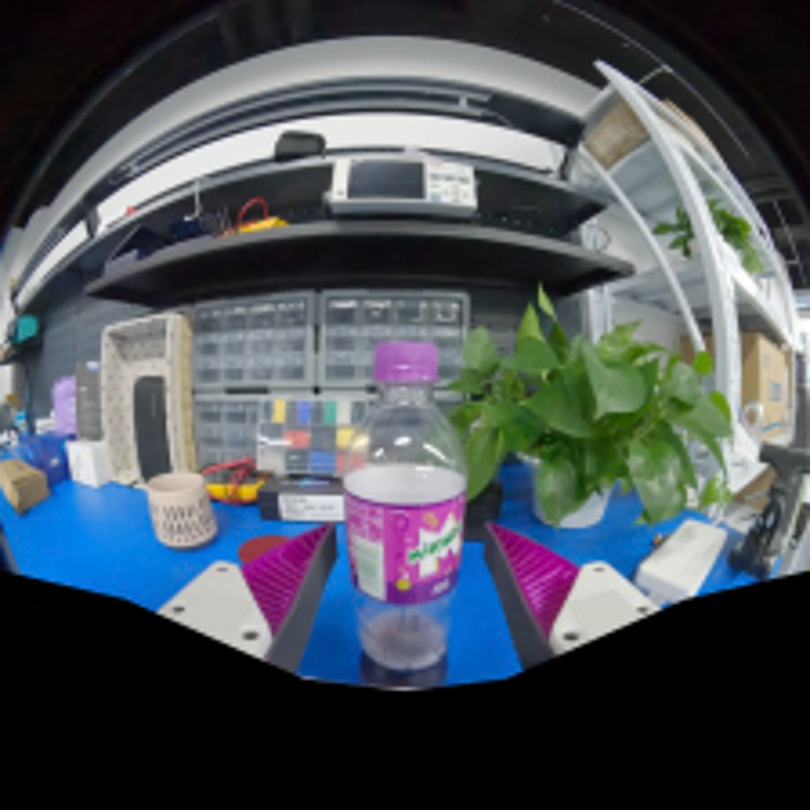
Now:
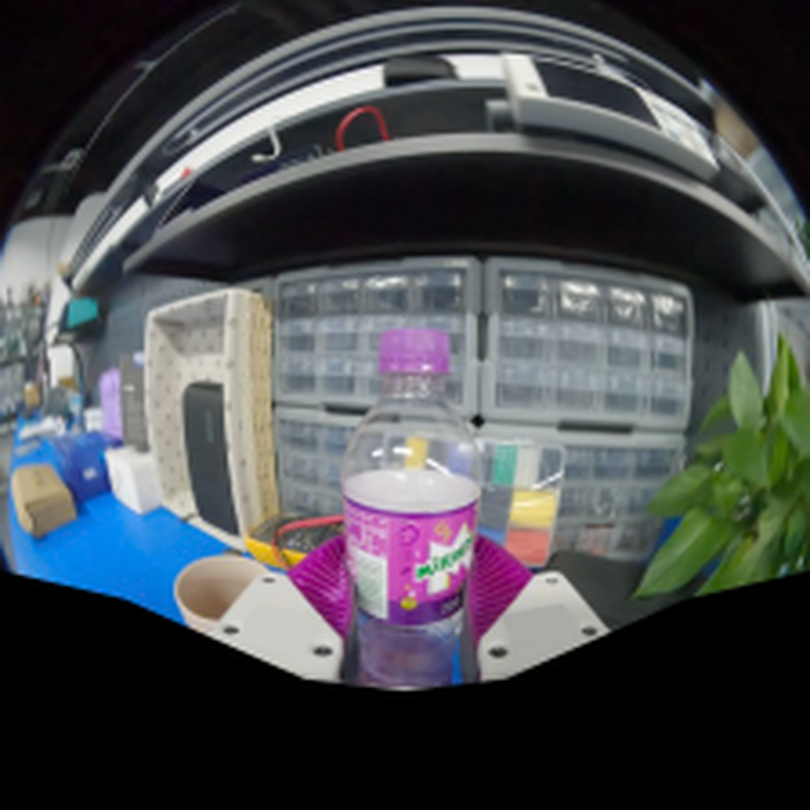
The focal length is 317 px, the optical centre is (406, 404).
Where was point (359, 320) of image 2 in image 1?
[246, 332]
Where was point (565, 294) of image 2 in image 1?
[369, 308]
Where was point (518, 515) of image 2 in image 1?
[342, 443]
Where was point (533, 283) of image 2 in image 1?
[348, 304]
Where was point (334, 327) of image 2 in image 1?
[230, 337]
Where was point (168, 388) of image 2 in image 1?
[115, 387]
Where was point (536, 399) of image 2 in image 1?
[351, 374]
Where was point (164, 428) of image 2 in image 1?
[113, 418]
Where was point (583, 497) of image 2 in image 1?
hidden
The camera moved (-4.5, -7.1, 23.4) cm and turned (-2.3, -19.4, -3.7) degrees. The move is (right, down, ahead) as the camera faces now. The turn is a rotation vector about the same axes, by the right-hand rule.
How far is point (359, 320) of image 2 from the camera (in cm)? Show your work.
Match in image 1: (246, 332)
Lens distortion: too large to triangulate
Estimated depth ≈ 37.1 cm
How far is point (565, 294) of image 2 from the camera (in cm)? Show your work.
Match in image 1: (369, 308)
Lens distortion: too large to triangulate
Estimated depth ≈ 30.0 cm
